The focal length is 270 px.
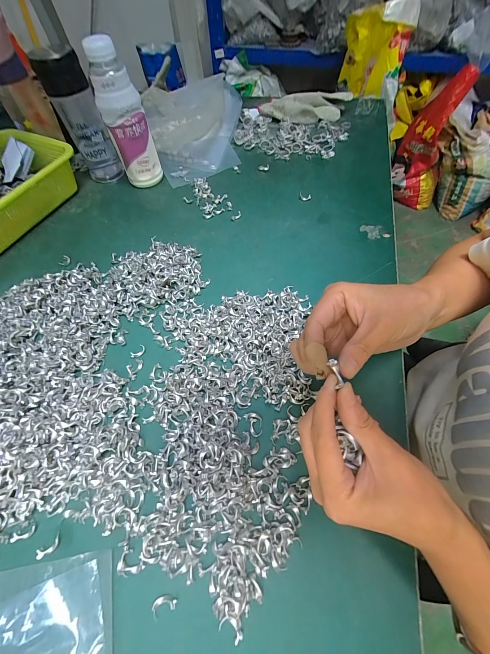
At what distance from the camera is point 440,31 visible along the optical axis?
119.1 cm

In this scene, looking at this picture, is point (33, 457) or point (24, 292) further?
point (24, 292)

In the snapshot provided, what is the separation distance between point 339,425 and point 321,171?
50.7cm

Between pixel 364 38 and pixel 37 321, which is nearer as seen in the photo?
pixel 37 321

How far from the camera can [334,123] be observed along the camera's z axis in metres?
0.598

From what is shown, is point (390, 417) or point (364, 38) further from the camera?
point (364, 38)

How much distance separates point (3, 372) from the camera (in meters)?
0.310

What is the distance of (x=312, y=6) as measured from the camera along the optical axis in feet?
4.188

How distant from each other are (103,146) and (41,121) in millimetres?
223

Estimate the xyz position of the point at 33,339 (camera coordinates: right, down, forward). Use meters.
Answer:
(-0.276, 0.017, 0.347)

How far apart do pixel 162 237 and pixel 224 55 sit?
1.737 metres

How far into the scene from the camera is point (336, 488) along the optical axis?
0.518ft

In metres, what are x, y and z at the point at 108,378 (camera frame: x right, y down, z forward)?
(-0.162, 0.061, 0.316)

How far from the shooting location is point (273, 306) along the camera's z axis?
1.179 ft

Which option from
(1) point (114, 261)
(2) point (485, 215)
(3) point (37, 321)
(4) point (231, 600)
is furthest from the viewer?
(2) point (485, 215)

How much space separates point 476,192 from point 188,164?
64.24 inches

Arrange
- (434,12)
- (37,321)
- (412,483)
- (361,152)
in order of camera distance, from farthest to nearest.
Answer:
1. (434,12)
2. (361,152)
3. (37,321)
4. (412,483)

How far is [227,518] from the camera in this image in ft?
0.804

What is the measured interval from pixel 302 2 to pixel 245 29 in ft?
0.956

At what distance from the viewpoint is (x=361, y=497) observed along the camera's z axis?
0.156 meters

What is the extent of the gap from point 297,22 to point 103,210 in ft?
5.365

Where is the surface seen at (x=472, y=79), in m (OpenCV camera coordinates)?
(0.946, -1.028, 1.110)

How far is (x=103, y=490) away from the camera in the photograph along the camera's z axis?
0.858ft
